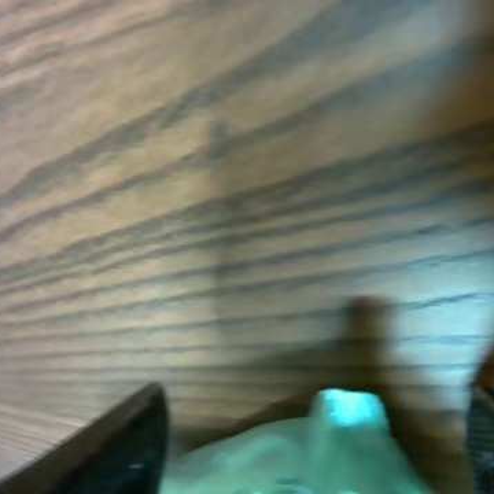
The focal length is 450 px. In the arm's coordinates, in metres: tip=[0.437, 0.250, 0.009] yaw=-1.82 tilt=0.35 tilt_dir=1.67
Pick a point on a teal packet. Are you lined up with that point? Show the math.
Teal packet: at (323, 439)
Going straight down, the gripper lands at: (336, 358)
Error right in the image ≈ 0.000 m
Error up in the image ≈ -0.021 m
Image right, in the arm's axes = (cos(yaw), sin(yaw)) = (cos(-1.82), sin(-1.82)) = (-0.247, -0.969)
Image up, in the arm's axes = (-sin(yaw), cos(yaw)) = (0.969, -0.247)
Move = error right · image right + error up · image up = 0.000 · (-0.247, -0.969) + (-0.021) · (0.969, -0.247) = (-0.020, 0.005) m
Goal = tip + move = (0.437, 0.250) + (-0.020, 0.005) = (0.417, 0.255) m
Distance to move = √((-0.020)² + 0.005²) = 0.021 m
Lined up (within 0.02 m)? 0.021 ≥ 0.02, so no
